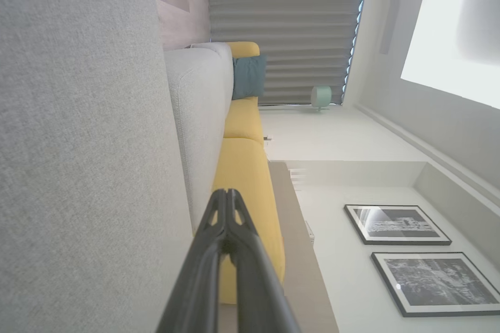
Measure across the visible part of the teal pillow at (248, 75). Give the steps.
Actual size ~ 42.3 cm
Endpoints: (248, 96), (249, 57)
Size in the image = sqrt((249 - 248)**2 + (96 - 57)**2) = 39 px
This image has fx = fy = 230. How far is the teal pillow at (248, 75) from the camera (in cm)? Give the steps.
Depth = focal length * actual size / size in the image = 230 * 42.3 / 39 = 249.5 cm
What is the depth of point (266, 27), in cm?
312.3
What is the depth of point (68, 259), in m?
0.16
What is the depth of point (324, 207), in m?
1.91
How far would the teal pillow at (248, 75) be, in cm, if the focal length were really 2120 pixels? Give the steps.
Depth = focal length * actual size / size in the image = 2120 * 42.3 / 39 = 2299.4 cm
